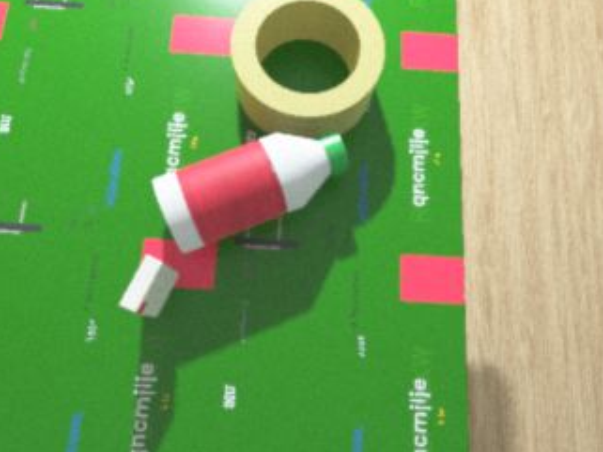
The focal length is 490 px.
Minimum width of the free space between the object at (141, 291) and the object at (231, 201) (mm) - 13 millimetres
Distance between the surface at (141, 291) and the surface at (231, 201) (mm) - 78 millimetres
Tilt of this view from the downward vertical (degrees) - 14°
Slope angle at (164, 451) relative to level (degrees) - 0°
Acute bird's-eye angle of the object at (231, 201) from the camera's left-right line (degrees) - 23°
